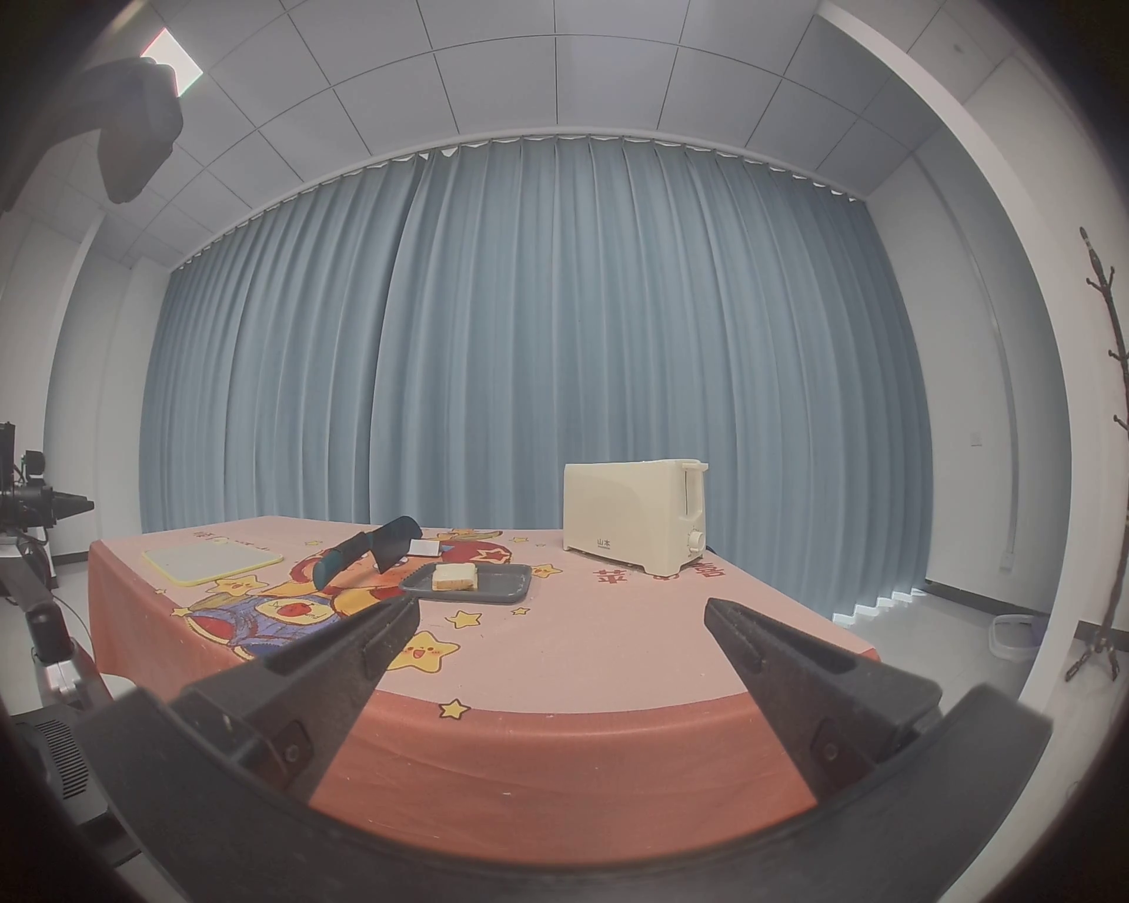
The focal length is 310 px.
**Looking at this picture, how long is the toaster? Answer in mm.**
approx. 233 mm

**How about the toaster, does it exceed 400 mm across? (yes/no)**
no

**Compute the depth of the bread in camera coordinates. Answer in mm.**
approx. 338 mm

**In this image, which is closer: the toaster or the dark grey tray?**
the dark grey tray

